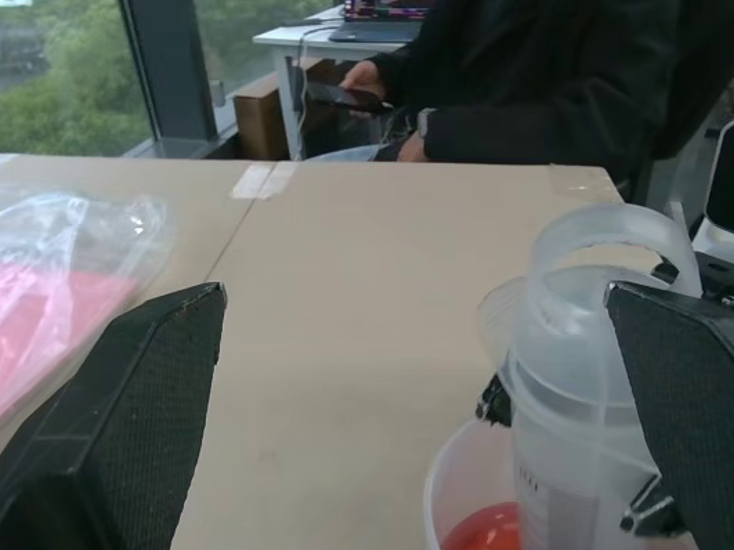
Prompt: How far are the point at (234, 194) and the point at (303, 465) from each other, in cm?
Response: 36.9 cm

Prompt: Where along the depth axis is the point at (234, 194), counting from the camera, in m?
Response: 0.588 m

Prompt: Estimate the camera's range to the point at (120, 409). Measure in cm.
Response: 6.2 cm

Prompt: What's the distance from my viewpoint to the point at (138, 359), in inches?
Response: 2.7 in

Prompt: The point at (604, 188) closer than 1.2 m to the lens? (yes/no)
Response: yes

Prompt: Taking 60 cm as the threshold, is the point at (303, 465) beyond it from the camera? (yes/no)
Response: no

